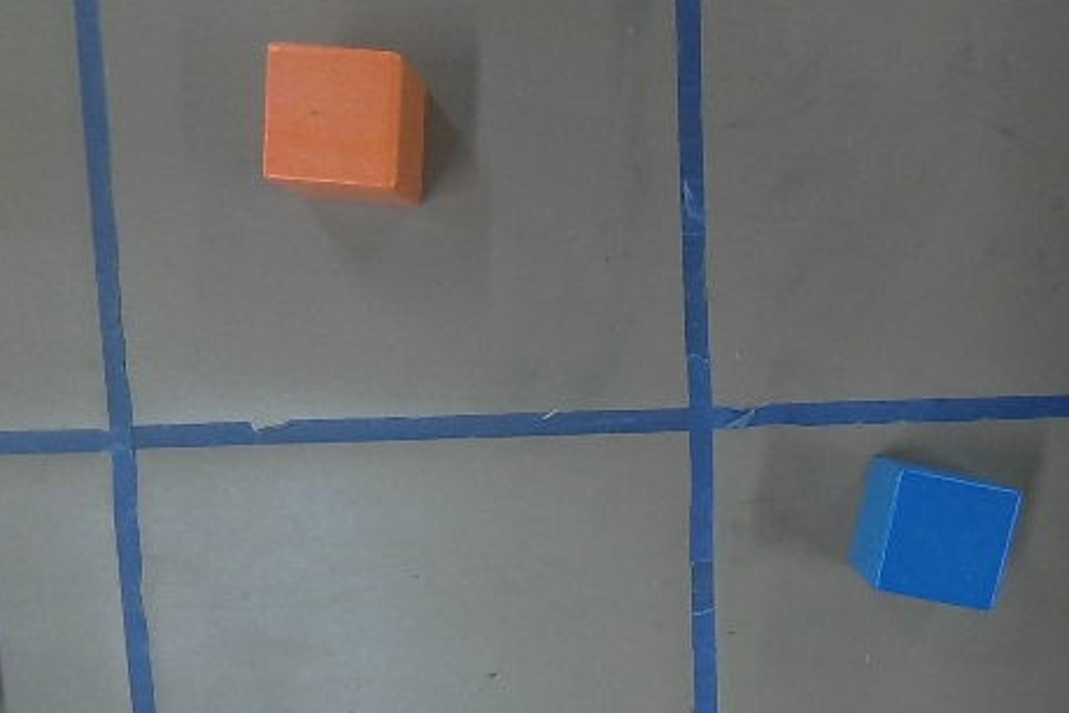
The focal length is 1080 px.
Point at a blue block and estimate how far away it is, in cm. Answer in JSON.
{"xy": [935, 534], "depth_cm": 41.9}
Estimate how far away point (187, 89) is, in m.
0.44
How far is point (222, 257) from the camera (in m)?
0.45
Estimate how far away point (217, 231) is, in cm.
44.7
